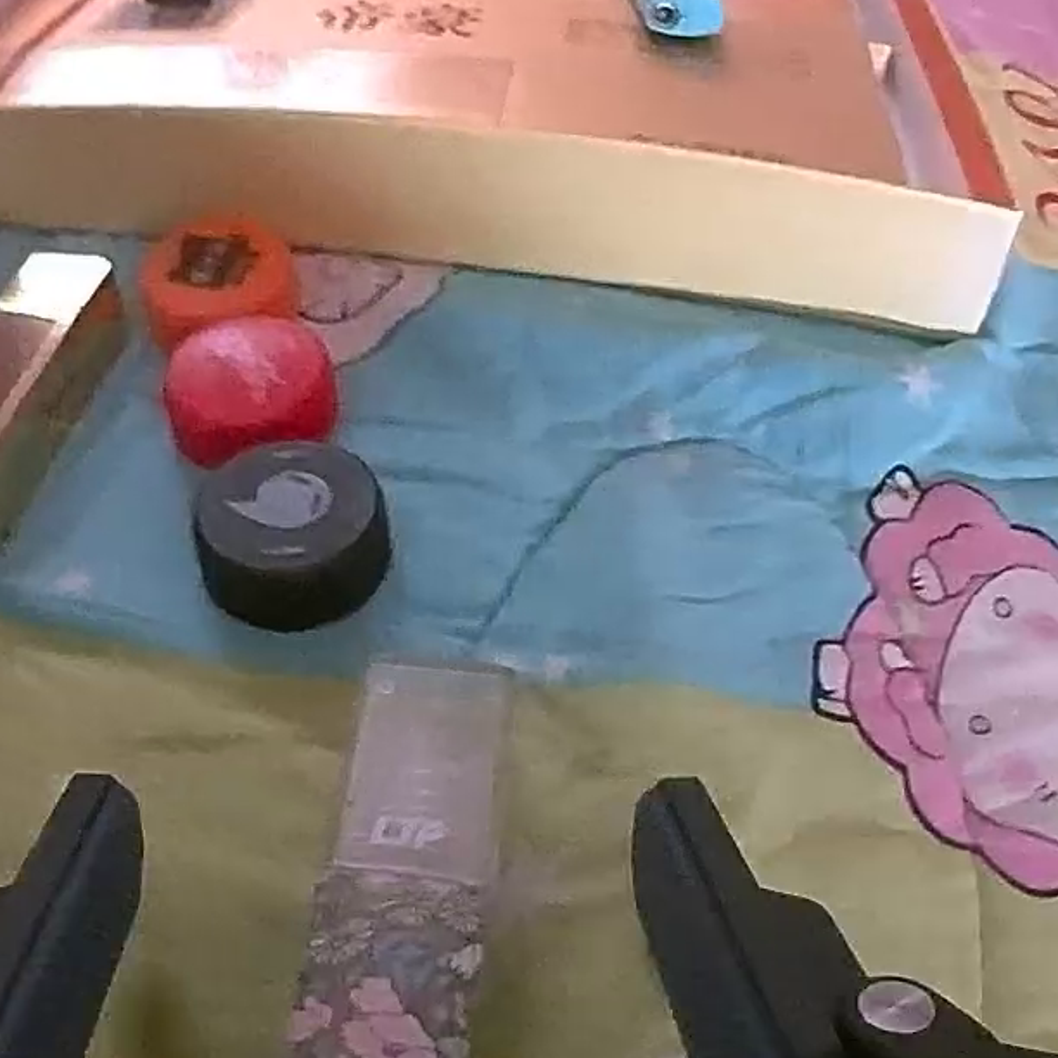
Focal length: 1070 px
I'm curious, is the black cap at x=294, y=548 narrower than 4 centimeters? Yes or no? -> yes
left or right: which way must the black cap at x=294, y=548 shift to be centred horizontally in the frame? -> right
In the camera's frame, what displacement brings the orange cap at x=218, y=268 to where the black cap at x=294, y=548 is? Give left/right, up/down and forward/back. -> right 1.9 centimeters / down 5.2 centimeters / back 4.5 centimeters
